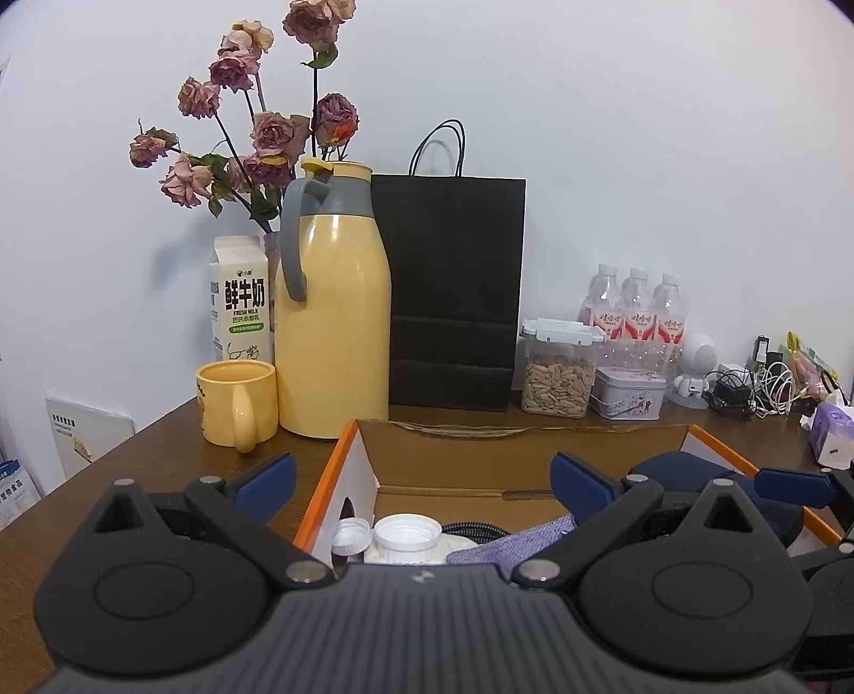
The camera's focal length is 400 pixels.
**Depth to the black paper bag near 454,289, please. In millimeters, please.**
545

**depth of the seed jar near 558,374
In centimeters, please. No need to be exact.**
54

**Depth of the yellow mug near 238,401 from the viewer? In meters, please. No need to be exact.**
0.36

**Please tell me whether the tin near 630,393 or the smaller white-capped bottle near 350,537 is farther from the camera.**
tin

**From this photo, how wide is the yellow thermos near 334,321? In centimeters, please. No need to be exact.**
13

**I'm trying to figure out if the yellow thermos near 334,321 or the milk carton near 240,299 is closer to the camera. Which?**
yellow thermos

